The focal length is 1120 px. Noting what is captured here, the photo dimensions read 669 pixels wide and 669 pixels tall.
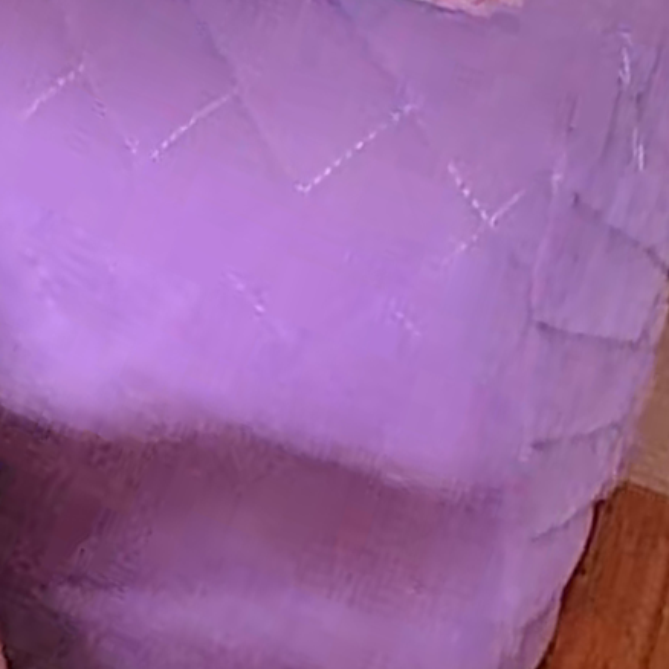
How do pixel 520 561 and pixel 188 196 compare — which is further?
pixel 520 561

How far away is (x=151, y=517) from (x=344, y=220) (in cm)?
13.2

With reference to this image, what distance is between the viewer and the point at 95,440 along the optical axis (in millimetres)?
329

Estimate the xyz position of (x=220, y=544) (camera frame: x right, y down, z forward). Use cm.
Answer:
(-3.3, 6.0, 33.0)

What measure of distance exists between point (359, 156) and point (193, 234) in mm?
48

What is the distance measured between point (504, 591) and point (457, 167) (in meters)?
0.141

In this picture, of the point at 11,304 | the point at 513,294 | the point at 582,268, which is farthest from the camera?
the point at 11,304

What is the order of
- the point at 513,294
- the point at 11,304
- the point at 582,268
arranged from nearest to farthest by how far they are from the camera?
the point at 513,294
the point at 582,268
the point at 11,304

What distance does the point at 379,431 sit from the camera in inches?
10.82

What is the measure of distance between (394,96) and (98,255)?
9.3 cm

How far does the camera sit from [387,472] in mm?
282

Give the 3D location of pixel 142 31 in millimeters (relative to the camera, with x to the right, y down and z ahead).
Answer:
(-48, -76, 274)

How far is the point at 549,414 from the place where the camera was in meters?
0.301

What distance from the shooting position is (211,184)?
26.0 cm

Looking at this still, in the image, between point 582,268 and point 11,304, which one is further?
point 11,304

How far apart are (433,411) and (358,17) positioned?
94 millimetres

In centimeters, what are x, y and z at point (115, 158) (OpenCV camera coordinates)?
(-5.4, -4.3, 27.0)

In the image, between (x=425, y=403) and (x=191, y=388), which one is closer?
(x=425, y=403)

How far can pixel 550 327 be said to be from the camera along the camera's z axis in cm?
27.7

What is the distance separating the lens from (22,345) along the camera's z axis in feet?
1.053

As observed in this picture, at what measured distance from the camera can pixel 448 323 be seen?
25.1cm

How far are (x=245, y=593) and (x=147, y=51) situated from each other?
0.161 meters

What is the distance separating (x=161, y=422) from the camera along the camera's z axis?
31.0cm
